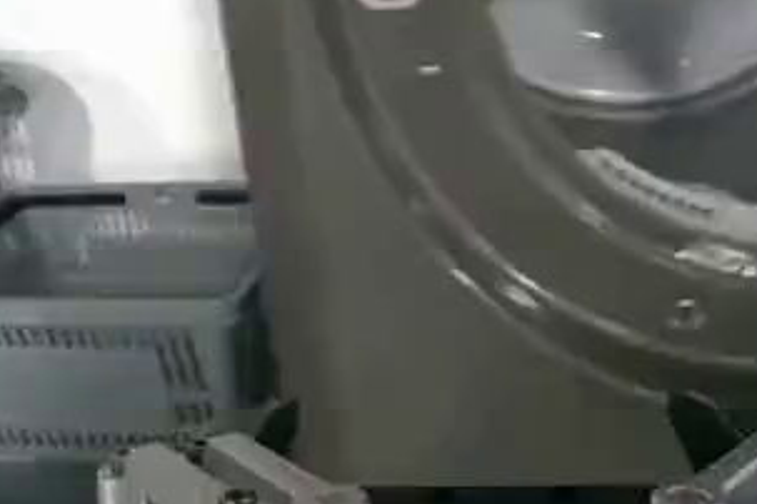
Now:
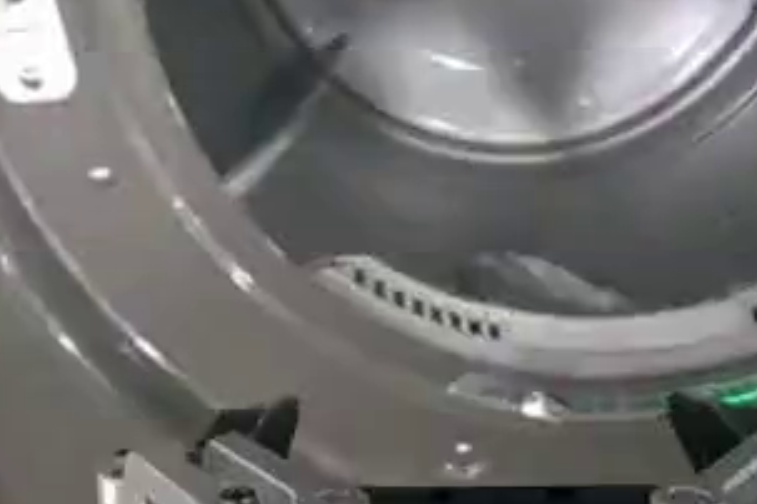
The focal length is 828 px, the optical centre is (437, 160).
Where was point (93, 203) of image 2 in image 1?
[422, 93]
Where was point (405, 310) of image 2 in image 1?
[641, 192]
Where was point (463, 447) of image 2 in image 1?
[686, 303]
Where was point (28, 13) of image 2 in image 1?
out of view
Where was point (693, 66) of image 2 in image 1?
out of view
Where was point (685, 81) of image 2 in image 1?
out of view
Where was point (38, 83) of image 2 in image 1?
out of view
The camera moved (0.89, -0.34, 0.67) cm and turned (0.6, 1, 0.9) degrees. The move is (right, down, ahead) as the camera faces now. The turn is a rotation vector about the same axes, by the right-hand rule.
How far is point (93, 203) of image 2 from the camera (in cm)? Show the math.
Same point in image 1: (422, 93)
Lens distortion: small
With the camera's turn undone = (422, 93) rotated by (-0.6, -1, -0.9) degrees = (407, 102)
Parallax in x = 407 - 93 = 314 px
Pixels from centre = 407 - 437 = -30 px
Depth = (focal length * move right - pixels from centre * move ahead) / parallax = (828 * 0.89 - (-30) * 0.67) / 314 = (736.92 - (-20.1)) / 314 = 757.02 / 314 = 2.4 cm
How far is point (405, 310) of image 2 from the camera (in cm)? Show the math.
Same point in image 1: (641, 192)
Lens distortion: small
With the camera's turn undone = (641, 192) rotated by (-0.6, -1, -0.9) degrees = (626, 197)
Parallax in x = 626 - 405 = 221 px
Pixels from centre = 626 - 437 = 189 px
Depth = (focal length * move right - pixels from centre * move ahead) / parallax = (828 * 0.89 - 189 * 0.67) / 221 = (736.92 - 126.63) / 221 = 610.29 / 221 = 2.8 cm
